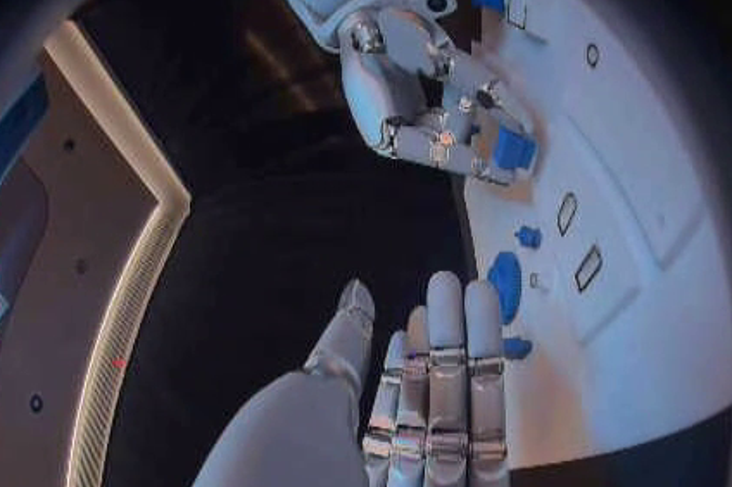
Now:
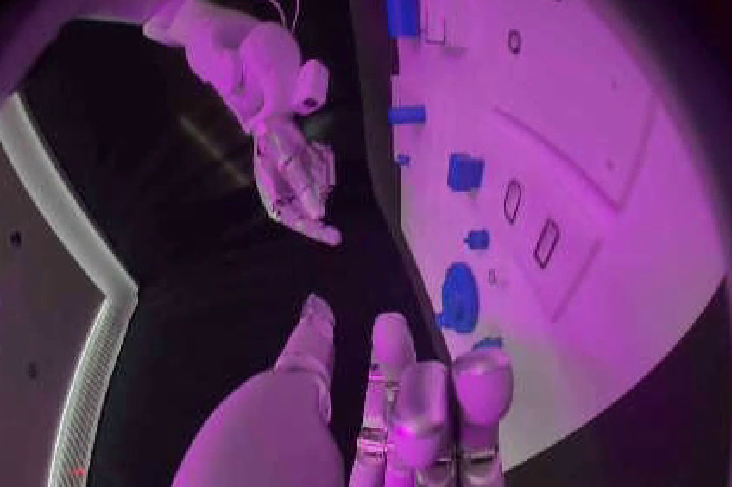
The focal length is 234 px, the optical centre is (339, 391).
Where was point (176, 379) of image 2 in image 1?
[222, 290]
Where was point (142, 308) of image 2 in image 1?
[195, 216]
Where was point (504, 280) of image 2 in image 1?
[545, 287]
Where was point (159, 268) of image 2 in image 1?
[216, 180]
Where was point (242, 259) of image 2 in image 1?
[301, 185]
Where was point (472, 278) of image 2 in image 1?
[516, 273]
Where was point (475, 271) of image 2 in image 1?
[521, 267]
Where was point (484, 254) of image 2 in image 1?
[531, 254]
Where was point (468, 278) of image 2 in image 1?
[513, 272]
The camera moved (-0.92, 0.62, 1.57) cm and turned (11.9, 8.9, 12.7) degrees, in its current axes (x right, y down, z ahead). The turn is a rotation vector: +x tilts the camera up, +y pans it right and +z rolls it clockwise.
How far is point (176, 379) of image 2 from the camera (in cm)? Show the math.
In image 1: (222, 290)
Lens distortion: too large to triangulate
Depth: about 76.0 cm
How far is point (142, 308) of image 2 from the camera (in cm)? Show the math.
In image 1: (195, 216)
Lens distortion: too large to triangulate
Depth: about 102.8 cm
